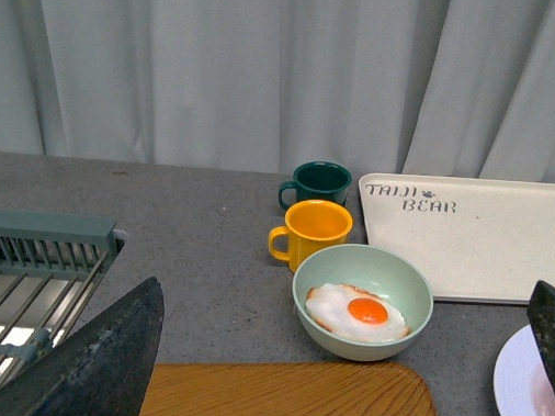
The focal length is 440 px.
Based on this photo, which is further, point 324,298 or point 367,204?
point 367,204

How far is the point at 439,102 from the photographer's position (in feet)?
2.03

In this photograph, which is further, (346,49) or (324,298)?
(346,49)

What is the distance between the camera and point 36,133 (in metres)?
0.75

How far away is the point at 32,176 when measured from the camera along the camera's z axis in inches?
27.84

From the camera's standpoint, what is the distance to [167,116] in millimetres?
696

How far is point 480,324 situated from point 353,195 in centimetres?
27.5

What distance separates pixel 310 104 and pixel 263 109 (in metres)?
0.07

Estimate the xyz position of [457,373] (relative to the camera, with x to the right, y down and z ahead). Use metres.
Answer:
(0.172, 0.158, 0.404)

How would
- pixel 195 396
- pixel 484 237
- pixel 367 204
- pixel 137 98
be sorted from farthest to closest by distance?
pixel 137 98 > pixel 367 204 > pixel 484 237 > pixel 195 396

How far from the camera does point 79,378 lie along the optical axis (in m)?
0.07

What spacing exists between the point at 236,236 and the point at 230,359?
19.5cm

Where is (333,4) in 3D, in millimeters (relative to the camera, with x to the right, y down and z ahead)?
(75, -269, 578)

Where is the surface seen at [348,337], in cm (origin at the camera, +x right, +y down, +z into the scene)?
(6.6, 12.0, 40.0)

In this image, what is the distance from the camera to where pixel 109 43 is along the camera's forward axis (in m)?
0.64

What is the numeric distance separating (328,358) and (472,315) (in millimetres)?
177

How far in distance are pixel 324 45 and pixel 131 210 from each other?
0.36 m

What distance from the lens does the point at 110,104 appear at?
0.69m

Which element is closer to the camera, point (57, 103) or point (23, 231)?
point (23, 231)

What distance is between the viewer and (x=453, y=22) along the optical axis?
0.56 m

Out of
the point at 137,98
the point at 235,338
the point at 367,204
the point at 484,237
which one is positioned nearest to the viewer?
the point at 235,338

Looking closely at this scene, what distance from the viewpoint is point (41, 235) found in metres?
0.58

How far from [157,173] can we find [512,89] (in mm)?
554
